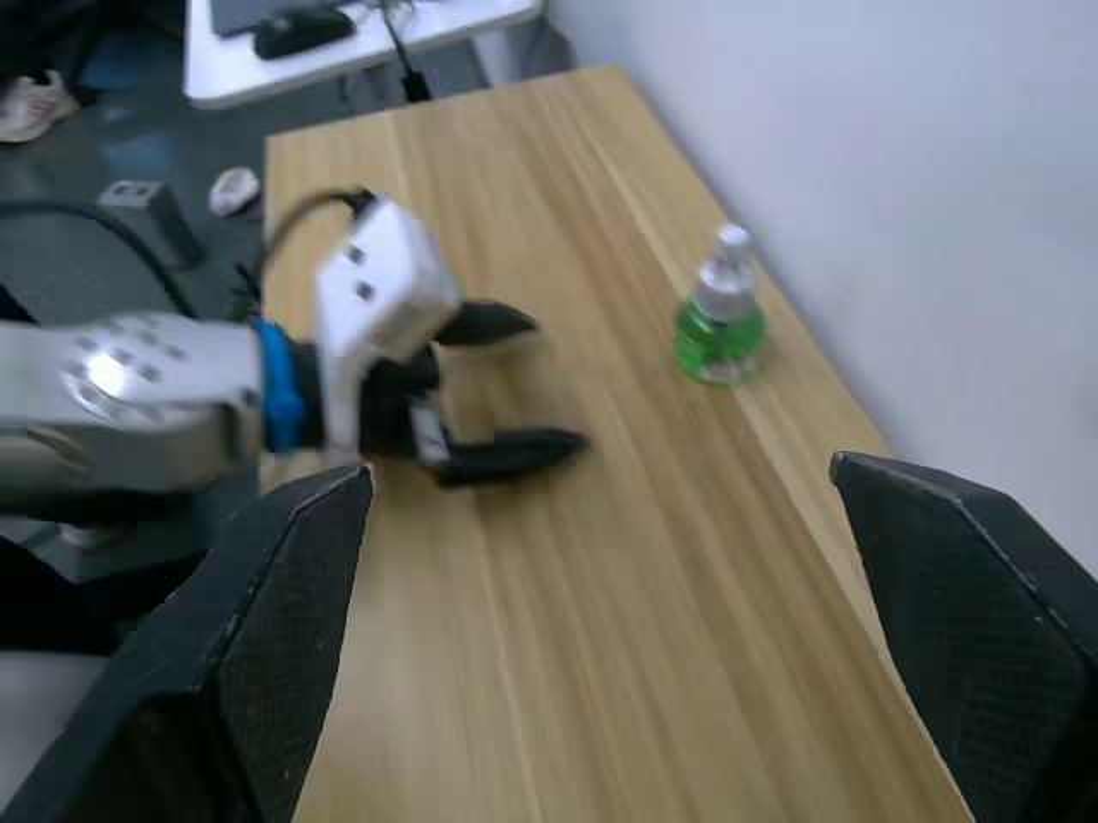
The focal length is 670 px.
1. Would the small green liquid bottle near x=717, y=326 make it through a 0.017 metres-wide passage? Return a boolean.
false
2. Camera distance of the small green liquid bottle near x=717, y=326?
Approximately 32.1 centimetres.
